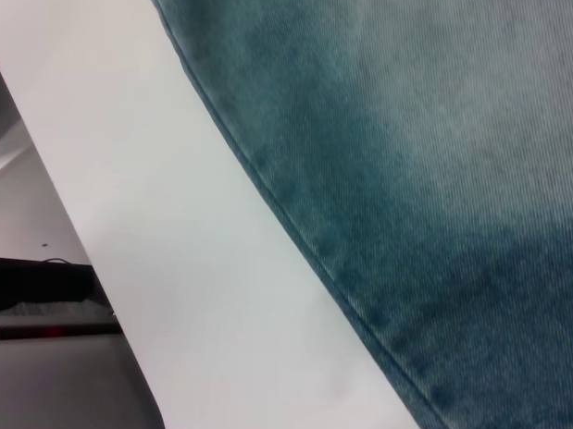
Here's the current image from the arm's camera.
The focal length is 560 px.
Operator: what is distance of point (276, 30) to the camera
Tell me briefly.
Robot: Approximately 255 millimetres.
Operator: what is distance of point (230, 259) to the camera
Tell me briefly.
Robot: Approximately 260 millimetres.
Operator: what is distance of point (412, 173) to the camera
Tell me briefly.
Robot: Approximately 217 millimetres.
Operator: what is distance of point (262, 67) to the camera
Tell me briefly.
Robot: Approximately 257 millimetres.
